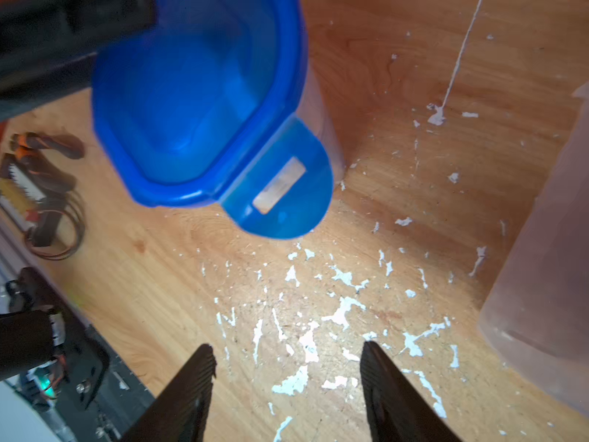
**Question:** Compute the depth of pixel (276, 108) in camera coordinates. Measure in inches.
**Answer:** Somewhere near 2.8 inches.

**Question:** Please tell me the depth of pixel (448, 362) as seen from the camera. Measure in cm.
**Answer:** 17.8 centimeters.

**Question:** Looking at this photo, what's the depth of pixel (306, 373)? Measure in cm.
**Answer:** I'd estimate 21.1 centimeters.

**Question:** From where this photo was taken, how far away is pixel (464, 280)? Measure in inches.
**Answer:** Maybe 7.0 inches.

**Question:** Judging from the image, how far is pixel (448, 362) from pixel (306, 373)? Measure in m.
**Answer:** Looks like 0.107 meters.

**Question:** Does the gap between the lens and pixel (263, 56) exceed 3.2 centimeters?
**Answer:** Yep.

